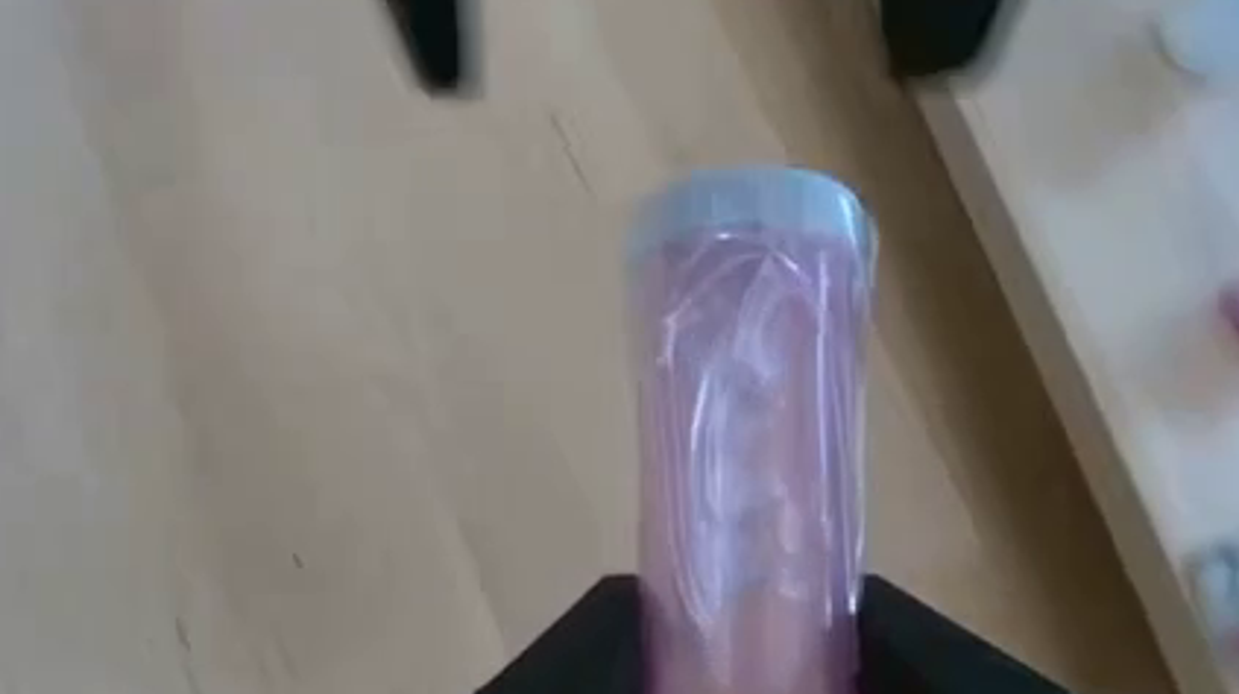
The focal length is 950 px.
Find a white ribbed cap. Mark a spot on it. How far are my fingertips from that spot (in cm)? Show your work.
Where the fingertips would meet: pixel (737, 643), depth ≈ 10.9 cm
White ribbed cap: pixel (783, 197), depth ≈ 9.6 cm
Forward = object depth - fingertip depth = 9.6 - 10.9 = -1.3 cm
Right of the fingertips ≈ 0.3 cm
Down from the fingertips ≈ -4.7 cm
Distance = sqrt(forward^2 + right^2 + down^2) = sqrt((-1.3)^2 + 0.3^2 + (-4.7)^2) = 4.9 cm
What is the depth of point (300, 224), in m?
0.222
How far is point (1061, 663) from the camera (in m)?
0.259
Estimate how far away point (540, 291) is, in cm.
24.1
